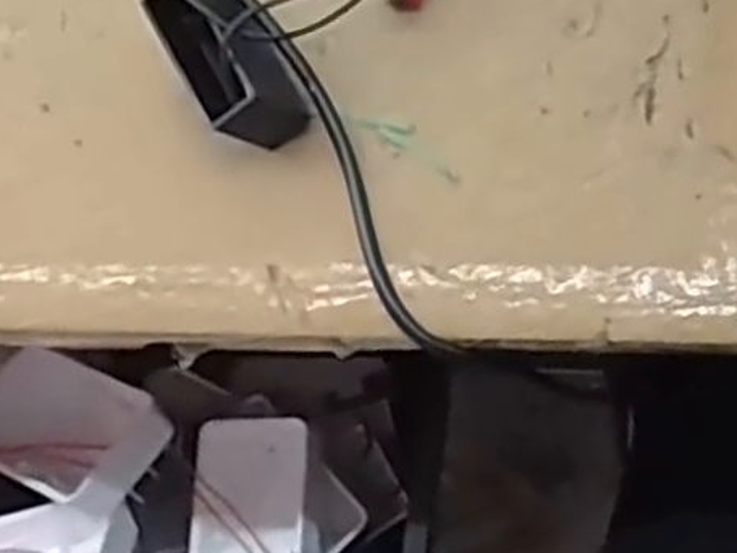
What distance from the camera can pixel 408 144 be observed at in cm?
32.5

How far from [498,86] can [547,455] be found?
0.771m

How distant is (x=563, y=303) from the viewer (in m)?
0.302

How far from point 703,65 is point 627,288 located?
7.6cm

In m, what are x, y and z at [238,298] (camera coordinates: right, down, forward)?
(-0.035, 0.006, 0.326)

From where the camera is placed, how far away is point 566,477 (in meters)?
1.038

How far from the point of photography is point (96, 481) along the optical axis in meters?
0.489

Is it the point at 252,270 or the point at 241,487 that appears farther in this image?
the point at 241,487

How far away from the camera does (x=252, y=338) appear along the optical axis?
325 mm

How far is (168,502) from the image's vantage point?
0.533 m

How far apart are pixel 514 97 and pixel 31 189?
0.489ft

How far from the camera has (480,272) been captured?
31.0cm

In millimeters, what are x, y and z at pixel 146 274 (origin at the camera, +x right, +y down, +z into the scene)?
(-62, -1, 334)

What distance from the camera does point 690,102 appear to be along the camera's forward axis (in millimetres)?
307

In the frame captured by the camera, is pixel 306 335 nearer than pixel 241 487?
Yes

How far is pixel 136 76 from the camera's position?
0.353 metres

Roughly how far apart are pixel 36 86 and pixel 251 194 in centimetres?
7.9

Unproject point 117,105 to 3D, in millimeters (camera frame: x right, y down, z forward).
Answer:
(-74, -53, 351)

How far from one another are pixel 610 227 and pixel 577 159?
0.077 ft

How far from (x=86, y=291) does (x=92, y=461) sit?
19.1 cm
